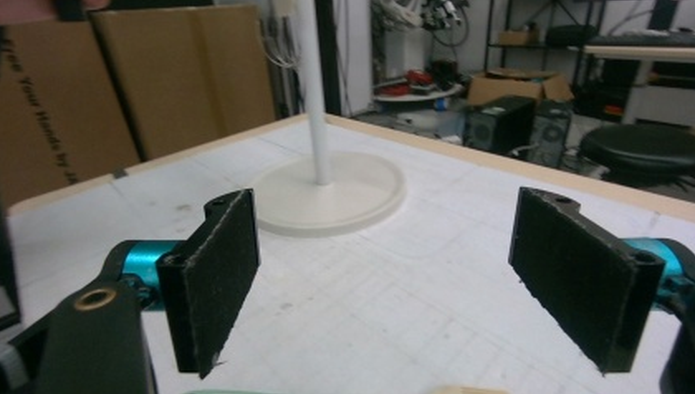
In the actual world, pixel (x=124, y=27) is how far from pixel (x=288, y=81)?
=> 0.908 m
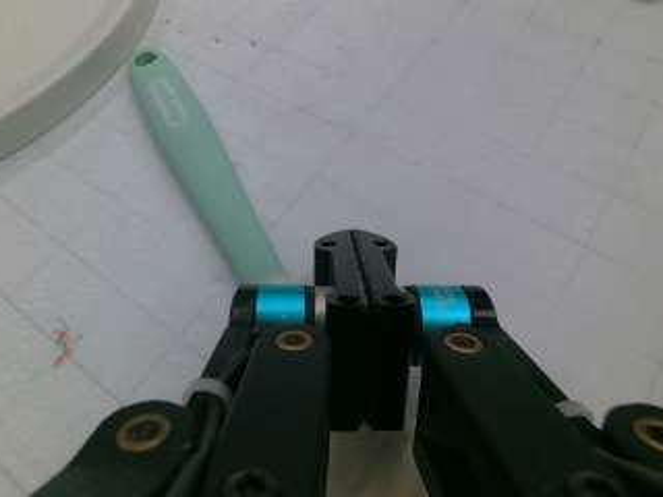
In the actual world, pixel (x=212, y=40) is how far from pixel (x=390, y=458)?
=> 0.149 m
